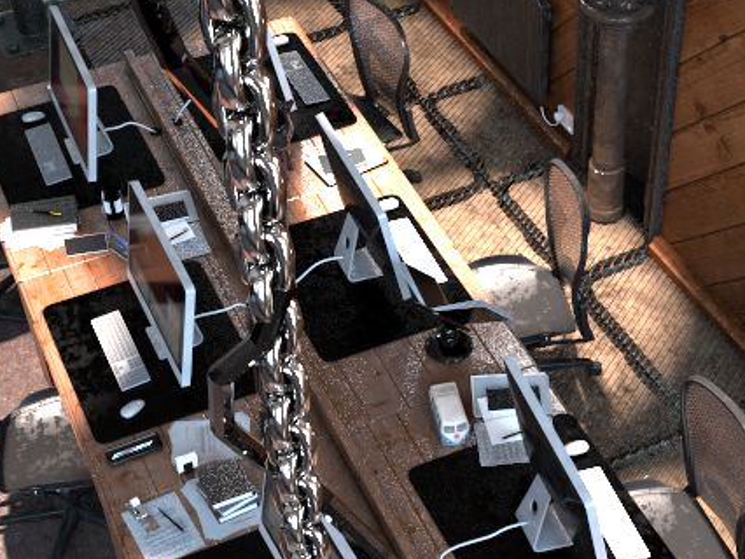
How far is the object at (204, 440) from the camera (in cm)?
585.1
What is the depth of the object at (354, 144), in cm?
697.1
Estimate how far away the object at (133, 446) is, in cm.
581.7
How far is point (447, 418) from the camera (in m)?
5.779
